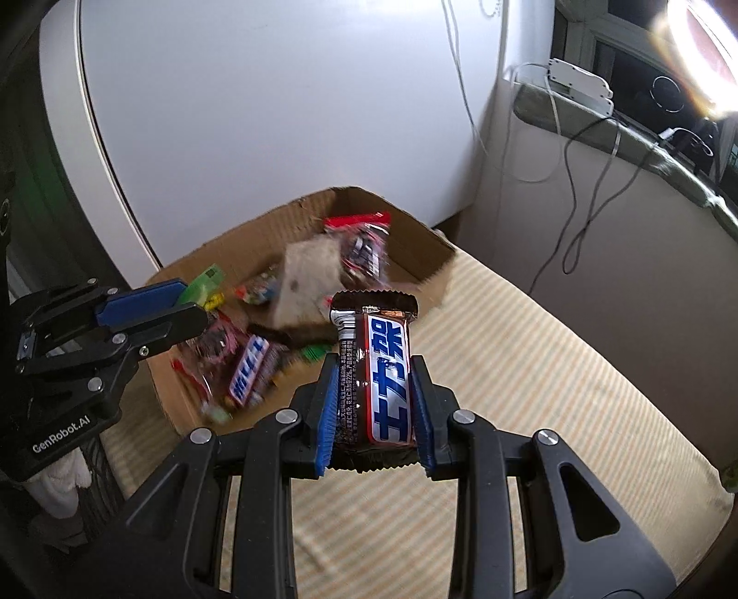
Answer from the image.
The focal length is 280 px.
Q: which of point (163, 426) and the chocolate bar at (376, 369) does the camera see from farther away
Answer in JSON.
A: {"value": "point (163, 426)"}
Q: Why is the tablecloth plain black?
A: It isn't; it's cream with stripes.
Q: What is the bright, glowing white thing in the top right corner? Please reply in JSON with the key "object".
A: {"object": "lamp"}
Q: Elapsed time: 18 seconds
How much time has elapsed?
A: 18 seconds
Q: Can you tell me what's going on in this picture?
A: A black gripper with blue pads holds a wrapped bar above a striped tablecloth, with an open box of packaged snacks behind it and a second gripper at the left.
